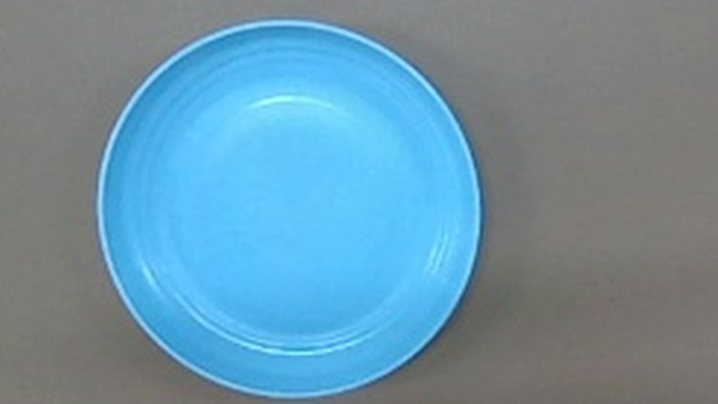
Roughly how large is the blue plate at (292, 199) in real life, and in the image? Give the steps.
Real size ≈ 19.6 cm
Opposite edges: (100, 209), (478, 209)
Size in pixels = 478 - 100 = 378 px
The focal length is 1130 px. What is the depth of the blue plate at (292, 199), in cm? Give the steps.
Distance = focal length * real size / size in pixels = 1130 * 19.6 / 378 = 58.6 cm
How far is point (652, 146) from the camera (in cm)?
60.1
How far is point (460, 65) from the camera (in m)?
0.593
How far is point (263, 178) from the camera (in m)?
0.596
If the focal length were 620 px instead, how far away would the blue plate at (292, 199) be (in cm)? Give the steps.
Distance = focal length * real size / size in pixels = 620 * 19.6 / 378 = 32.1 cm
